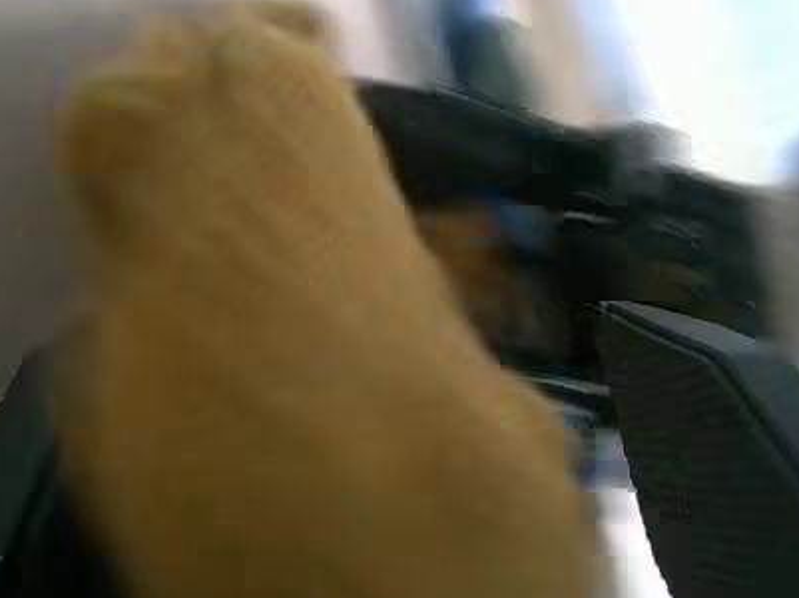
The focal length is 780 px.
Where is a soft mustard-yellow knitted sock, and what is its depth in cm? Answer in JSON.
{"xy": [333, 507], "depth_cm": 6.3}
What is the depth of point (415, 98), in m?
0.152
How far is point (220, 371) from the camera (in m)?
0.066
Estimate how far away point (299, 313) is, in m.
0.069
